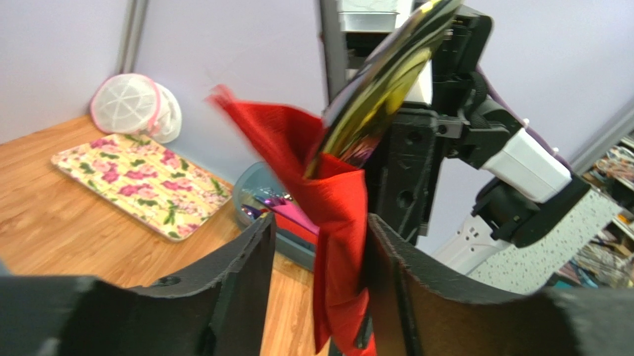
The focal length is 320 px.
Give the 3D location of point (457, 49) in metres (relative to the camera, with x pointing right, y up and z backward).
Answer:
(0.098, 0.090, -0.223)

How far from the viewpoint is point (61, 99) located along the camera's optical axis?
680mm

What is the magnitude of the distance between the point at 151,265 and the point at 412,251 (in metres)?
0.56

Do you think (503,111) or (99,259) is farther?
(99,259)

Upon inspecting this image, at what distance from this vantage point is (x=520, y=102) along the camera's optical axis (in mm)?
687

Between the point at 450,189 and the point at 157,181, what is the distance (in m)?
0.69

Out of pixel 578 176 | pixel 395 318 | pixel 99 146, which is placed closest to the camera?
pixel 395 318

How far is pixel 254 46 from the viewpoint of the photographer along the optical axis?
0.73m

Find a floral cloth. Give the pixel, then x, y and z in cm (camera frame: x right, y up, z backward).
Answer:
(140, 178), at (-37.4, -0.1, -68.5)

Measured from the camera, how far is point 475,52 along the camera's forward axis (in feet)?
0.77

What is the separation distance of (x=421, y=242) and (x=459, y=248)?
403mm

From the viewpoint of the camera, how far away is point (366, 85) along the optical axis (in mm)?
118

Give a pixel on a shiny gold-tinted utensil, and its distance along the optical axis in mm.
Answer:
(375, 93), 121 mm

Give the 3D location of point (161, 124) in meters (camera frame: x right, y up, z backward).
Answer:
(-0.370, 0.127, -0.768)

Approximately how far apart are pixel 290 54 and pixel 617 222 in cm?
456.6

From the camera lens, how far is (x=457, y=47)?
22.1 cm

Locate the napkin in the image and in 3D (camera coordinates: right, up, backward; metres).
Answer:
(335,223), at (0.007, -0.017, -0.117)

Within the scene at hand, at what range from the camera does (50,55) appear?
610mm

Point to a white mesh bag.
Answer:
(137,107)

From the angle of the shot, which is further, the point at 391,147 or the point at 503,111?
the point at 503,111

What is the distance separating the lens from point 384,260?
98 millimetres
